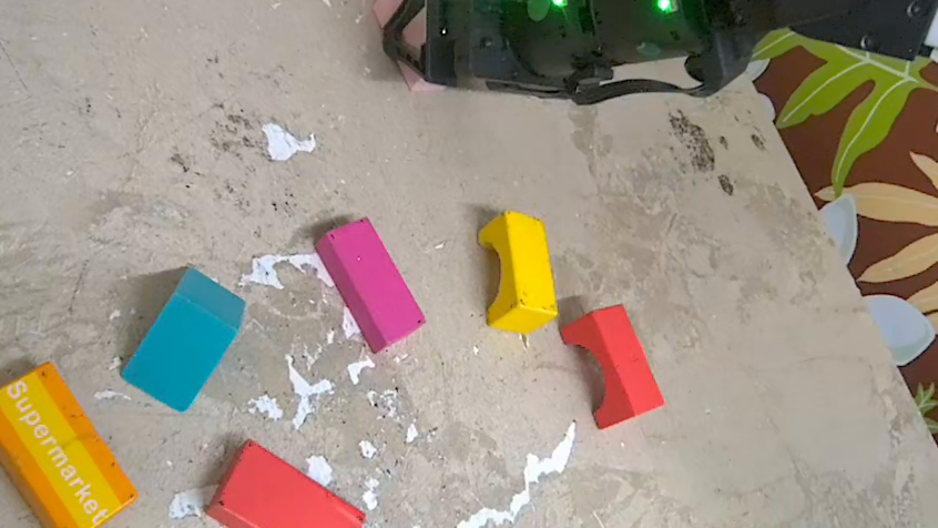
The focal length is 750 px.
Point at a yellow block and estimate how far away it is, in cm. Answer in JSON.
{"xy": [47, 444], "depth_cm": 26.3}
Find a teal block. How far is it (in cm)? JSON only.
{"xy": [186, 342], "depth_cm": 30.2}
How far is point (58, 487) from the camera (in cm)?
26.0
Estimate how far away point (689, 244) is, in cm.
56.7
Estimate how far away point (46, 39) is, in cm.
34.2
